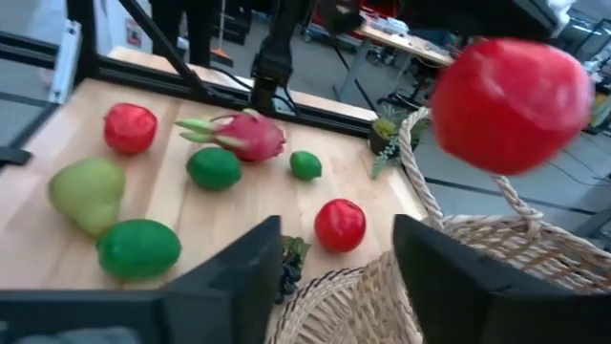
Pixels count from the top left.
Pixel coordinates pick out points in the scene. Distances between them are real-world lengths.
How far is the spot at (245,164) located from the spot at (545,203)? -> 326.6 centimetres
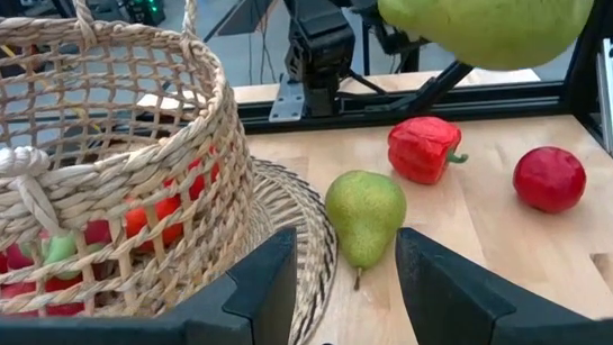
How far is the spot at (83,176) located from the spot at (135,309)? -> 9.5 centimetres
